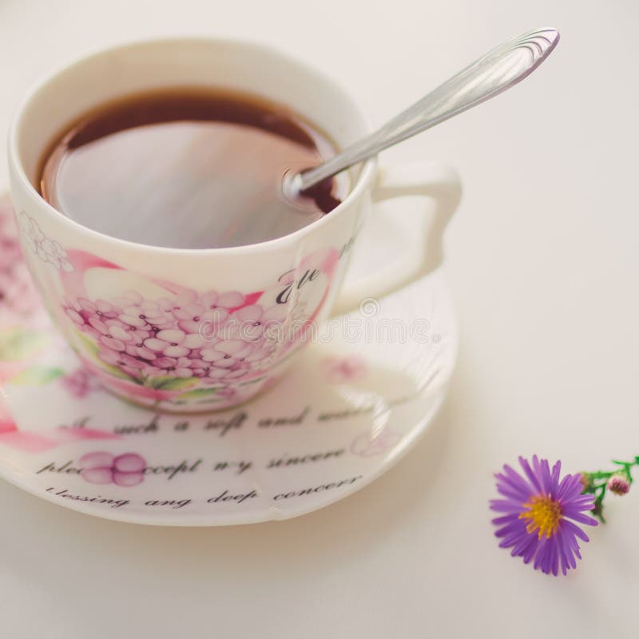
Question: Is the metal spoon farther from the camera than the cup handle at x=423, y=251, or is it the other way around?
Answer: The cup handle

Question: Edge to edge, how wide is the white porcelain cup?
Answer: 8.6 centimeters

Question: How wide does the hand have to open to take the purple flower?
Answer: 3.0 centimeters

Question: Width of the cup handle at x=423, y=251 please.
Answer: 2.1 centimeters

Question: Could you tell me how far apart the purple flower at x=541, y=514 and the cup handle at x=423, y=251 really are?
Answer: 7.2 centimeters

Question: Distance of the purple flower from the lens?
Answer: 30.8 centimeters

